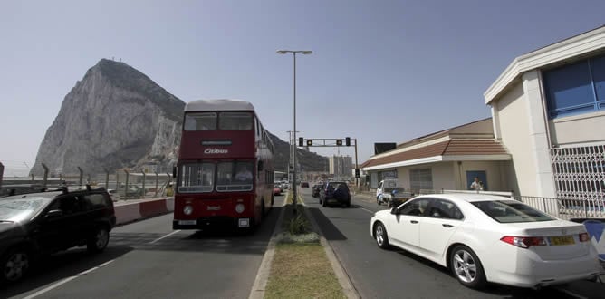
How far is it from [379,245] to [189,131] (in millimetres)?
6807

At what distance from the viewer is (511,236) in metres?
4.14

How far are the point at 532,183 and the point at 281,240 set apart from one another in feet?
40.7

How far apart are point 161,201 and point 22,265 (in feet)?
42.9

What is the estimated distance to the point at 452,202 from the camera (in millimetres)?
5496

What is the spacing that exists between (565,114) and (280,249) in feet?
41.9

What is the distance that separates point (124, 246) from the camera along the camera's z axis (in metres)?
8.29

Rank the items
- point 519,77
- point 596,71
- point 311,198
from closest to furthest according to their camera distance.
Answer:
point 596,71, point 519,77, point 311,198

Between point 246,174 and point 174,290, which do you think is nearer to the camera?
point 174,290

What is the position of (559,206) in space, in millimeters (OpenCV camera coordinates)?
(9771, 2154, 10789)

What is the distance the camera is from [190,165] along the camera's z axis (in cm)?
919

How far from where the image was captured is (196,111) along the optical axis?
374 inches

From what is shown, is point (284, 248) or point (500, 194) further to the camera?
point (500, 194)

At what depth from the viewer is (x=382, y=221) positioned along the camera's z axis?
744cm

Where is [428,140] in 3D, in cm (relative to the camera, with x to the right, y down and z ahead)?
(976, -66, 2191)

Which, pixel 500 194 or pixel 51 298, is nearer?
pixel 51 298

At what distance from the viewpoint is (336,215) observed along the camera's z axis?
1531cm

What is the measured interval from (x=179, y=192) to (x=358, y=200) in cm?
2063

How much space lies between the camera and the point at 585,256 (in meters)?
4.11

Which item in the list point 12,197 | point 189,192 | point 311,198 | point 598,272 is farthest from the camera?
point 311,198

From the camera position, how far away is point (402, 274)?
5.41 metres

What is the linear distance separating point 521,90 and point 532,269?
13.1 m

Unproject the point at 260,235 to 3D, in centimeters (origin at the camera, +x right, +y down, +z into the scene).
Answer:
(-145, 294, 975)
